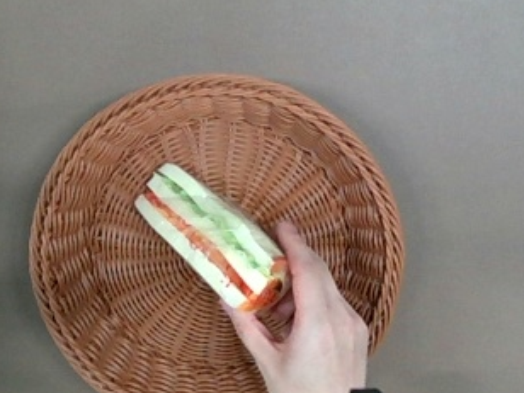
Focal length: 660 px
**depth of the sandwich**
465 millimetres

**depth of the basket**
569 millimetres

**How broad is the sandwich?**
51 millimetres

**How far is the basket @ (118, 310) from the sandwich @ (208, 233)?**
152 millimetres

